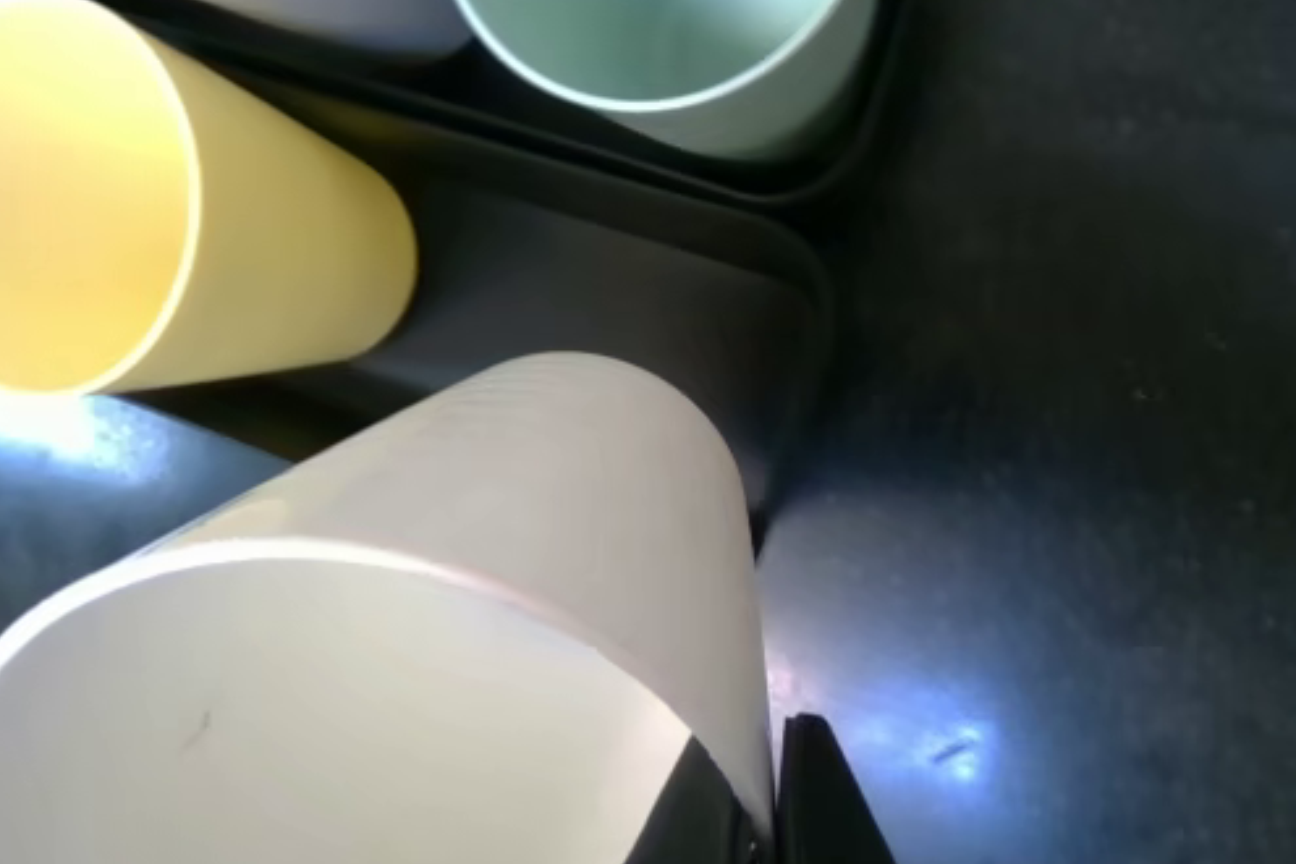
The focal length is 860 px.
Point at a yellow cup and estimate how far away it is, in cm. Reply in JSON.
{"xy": [74, 176], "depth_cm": 18.5}
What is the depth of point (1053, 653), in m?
0.213
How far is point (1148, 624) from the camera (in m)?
0.209
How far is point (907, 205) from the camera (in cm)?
21.2
